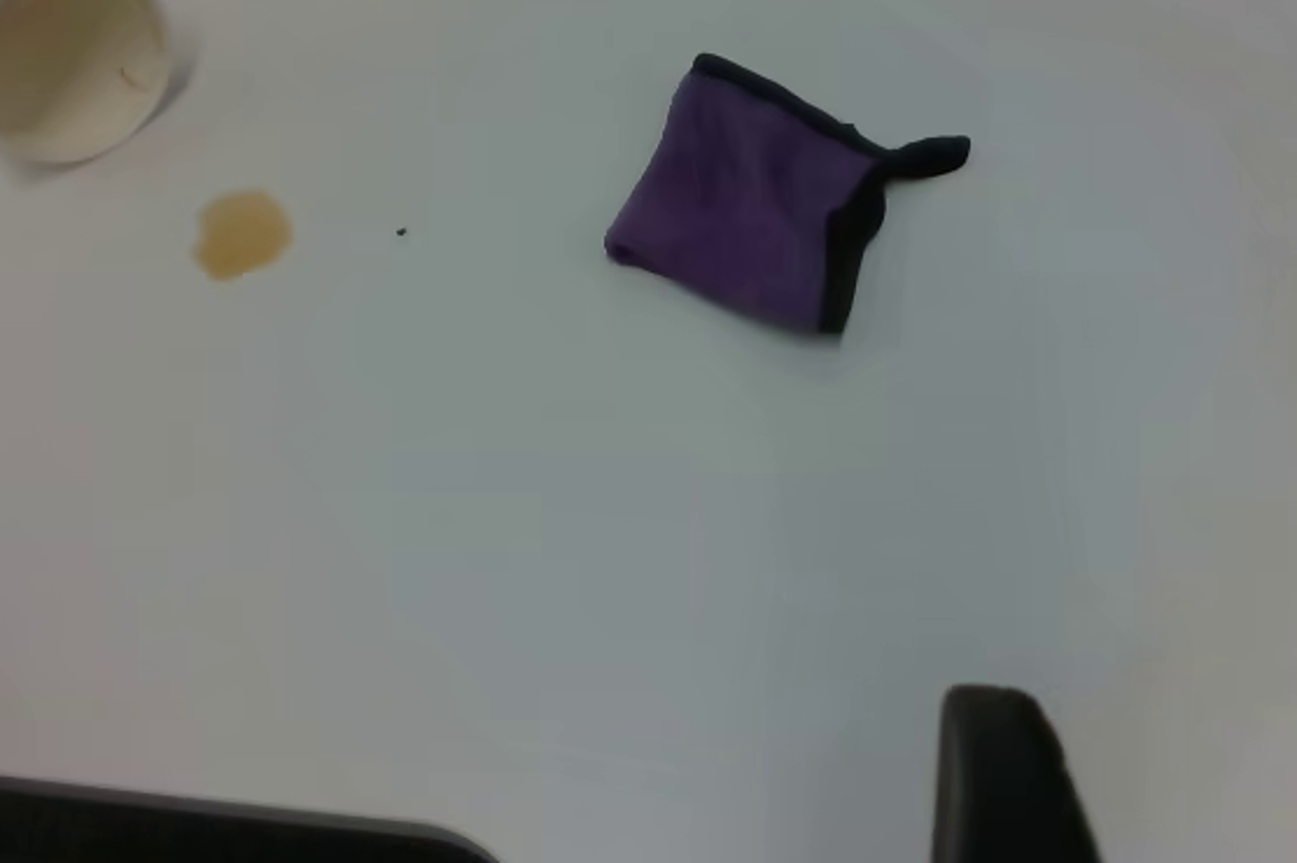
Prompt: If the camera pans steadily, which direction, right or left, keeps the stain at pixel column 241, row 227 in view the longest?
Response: left

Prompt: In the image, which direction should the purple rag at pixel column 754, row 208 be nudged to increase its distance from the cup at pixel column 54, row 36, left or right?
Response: right

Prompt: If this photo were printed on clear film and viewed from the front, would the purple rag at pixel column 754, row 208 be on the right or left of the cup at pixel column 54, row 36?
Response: right

